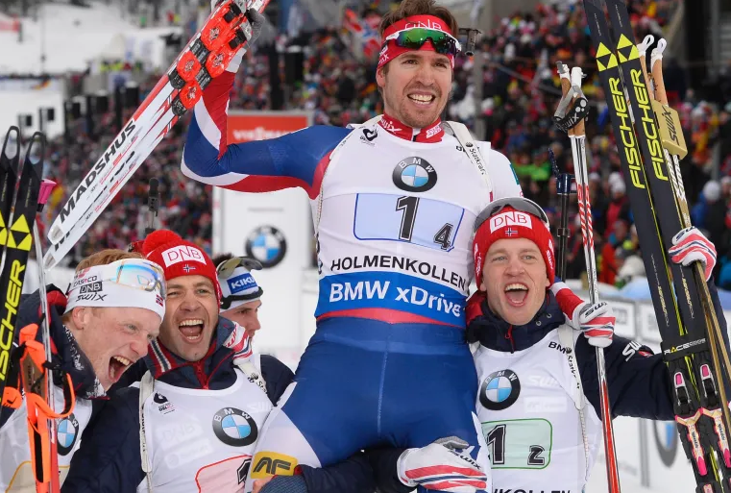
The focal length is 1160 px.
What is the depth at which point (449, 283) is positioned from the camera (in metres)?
3.43

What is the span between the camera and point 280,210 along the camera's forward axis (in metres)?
12.1

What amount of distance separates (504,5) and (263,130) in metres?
10.3

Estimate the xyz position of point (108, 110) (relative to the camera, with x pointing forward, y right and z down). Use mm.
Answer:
(26318, -5854, -3081)

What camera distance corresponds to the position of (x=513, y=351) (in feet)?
10.7

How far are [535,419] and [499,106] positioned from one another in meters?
11.2

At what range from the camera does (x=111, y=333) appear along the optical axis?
291 centimetres

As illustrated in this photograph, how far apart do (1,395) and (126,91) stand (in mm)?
21109

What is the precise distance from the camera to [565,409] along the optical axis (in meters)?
3.20

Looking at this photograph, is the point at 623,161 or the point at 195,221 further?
the point at 195,221

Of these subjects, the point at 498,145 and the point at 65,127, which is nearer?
the point at 498,145

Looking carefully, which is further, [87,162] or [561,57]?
[87,162]

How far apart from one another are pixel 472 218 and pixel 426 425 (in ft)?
2.19

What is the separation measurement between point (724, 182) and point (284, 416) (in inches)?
288

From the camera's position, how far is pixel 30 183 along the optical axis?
258 centimetres

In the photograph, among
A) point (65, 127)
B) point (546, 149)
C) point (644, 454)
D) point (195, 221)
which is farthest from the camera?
point (65, 127)

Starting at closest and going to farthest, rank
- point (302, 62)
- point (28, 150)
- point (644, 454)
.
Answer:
point (28, 150)
point (644, 454)
point (302, 62)

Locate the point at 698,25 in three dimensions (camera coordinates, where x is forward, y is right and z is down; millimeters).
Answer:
(13753, 3887, -2577)

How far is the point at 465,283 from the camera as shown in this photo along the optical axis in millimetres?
3500

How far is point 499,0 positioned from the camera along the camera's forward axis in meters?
21.5

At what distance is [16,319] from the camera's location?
103 inches

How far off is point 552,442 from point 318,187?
1.08 m

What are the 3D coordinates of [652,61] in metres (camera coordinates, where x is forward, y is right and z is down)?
(3.37, 0.82, -0.53)
